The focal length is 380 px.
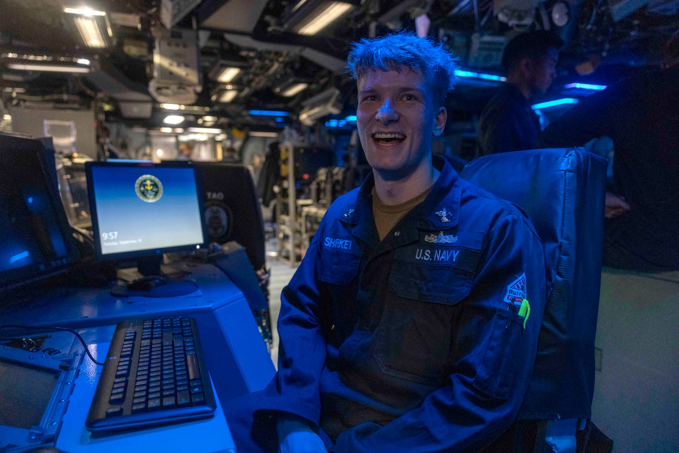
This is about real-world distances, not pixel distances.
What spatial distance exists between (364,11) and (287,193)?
409cm

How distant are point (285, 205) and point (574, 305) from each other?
6.89 meters

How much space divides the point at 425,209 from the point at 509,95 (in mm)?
1477

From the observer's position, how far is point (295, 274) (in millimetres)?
1301

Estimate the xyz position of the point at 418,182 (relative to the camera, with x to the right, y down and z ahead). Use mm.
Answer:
(236, -132, 1146)

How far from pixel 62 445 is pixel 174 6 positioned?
3635 millimetres

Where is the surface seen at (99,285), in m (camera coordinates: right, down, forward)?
(-0.98, 0.24, 1.56)

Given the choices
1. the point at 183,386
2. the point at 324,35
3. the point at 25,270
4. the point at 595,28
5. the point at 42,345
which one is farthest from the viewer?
the point at 324,35

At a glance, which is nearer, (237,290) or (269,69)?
(237,290)

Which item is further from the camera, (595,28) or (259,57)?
(259,57)

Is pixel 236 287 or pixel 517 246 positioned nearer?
pixel 517 246

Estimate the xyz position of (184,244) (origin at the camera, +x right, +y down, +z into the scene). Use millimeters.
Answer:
(-712, 81, 1758)

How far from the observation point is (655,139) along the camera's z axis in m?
1.43

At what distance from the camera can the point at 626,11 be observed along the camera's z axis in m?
2.30

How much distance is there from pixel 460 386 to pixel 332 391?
0.36m

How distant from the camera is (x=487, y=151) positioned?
87.7 inches

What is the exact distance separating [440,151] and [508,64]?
221 centimetres

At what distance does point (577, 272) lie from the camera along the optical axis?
95 cm

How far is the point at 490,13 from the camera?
12.4 ft

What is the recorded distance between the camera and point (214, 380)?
1313 millimetres

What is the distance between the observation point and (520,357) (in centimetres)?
87

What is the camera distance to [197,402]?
74cm

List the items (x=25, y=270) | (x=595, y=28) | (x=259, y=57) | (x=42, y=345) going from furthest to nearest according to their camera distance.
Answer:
(x=259, y=57)
(x=595, y=28)
(x=25, y=270)
(x=42, y=345)
